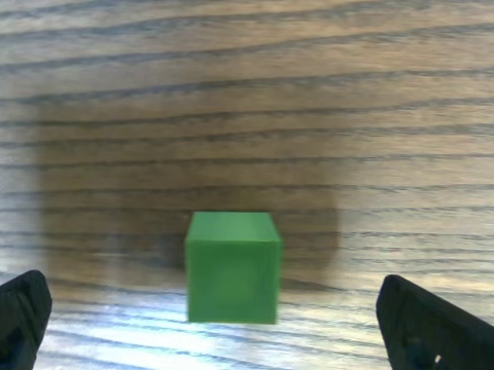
What's the green cube's width? About 0.027 metres.
Give me the direct distance from the green cube located at [233, 265] to the table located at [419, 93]. About 0.086 metres.
Compute the depth of the table in camera coordinates. About 0.113 metres from the camera.
